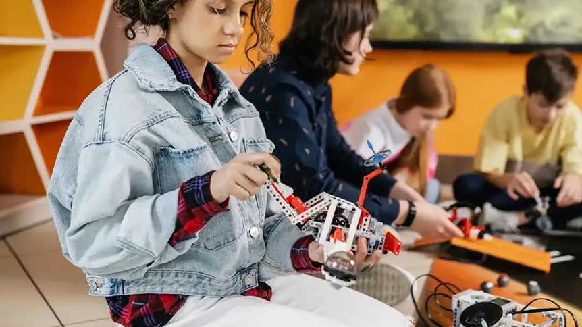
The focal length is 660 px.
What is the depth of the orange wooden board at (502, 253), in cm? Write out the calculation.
Endpoints: (454, 237), (551, 266)
Physical size: about 26.9 cm
Apparent size = sqrt((551 - 454)^2 + (266 - 237)^2) = 101 px
Distance from the camera = focal length * physical size / apparent size = 660 * 26.9 / 101 = 175.8 cm
